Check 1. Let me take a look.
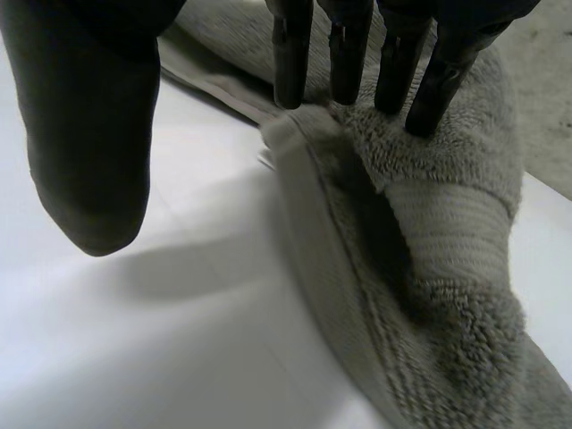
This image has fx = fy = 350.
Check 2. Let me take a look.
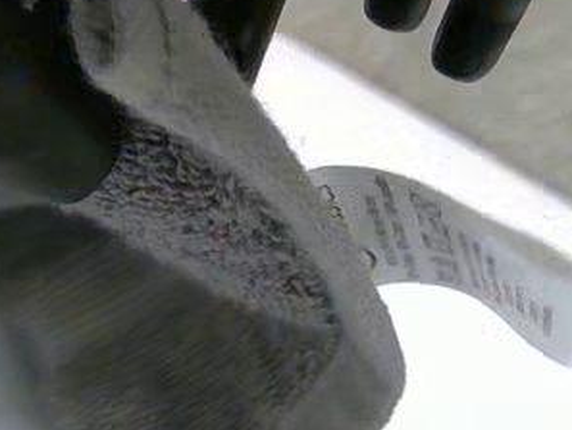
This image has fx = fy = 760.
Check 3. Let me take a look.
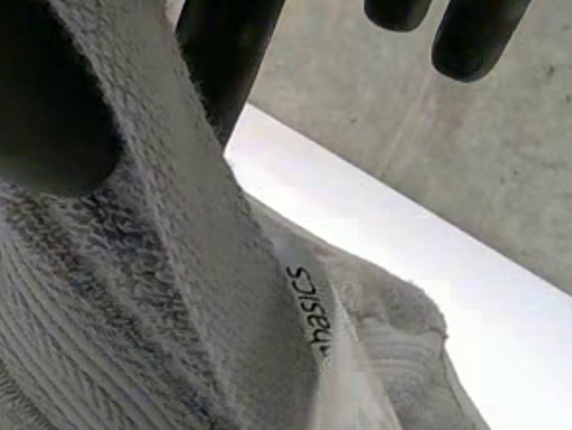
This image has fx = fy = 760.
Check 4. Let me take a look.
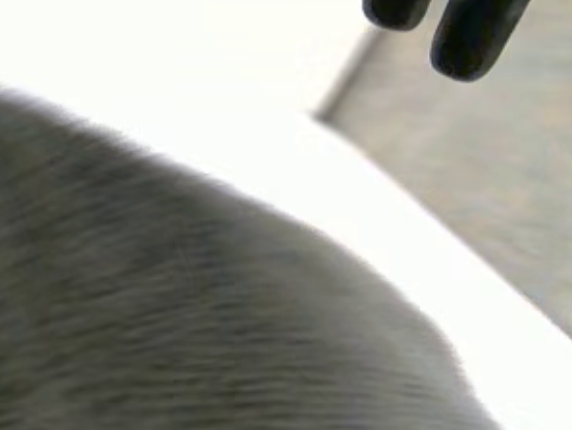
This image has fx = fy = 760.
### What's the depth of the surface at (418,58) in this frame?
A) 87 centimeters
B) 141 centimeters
A

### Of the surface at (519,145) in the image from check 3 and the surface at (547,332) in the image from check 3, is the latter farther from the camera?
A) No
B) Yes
A

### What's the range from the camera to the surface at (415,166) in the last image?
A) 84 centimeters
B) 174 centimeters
A

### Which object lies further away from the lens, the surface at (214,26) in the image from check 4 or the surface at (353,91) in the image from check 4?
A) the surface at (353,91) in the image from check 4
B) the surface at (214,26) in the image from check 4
A

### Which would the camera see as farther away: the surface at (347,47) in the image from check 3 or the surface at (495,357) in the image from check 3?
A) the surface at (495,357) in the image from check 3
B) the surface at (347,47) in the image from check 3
B

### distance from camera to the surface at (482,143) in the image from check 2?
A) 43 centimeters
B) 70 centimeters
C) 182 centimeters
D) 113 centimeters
B

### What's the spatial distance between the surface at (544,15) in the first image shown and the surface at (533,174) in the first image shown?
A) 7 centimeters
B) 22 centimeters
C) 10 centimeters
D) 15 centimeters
B

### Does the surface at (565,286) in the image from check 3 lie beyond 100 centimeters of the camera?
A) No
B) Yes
A

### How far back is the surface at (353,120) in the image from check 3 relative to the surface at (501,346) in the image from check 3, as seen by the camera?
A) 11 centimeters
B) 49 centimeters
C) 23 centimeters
C

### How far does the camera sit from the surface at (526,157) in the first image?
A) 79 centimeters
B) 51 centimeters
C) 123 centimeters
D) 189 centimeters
B

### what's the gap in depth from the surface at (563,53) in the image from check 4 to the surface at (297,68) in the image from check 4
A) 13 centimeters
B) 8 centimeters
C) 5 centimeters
A

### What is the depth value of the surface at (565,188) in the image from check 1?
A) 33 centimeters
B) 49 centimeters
B

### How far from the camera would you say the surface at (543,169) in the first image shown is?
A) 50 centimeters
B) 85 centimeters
A

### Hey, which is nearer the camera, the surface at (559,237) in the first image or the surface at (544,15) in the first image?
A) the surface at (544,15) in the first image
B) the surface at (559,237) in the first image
B

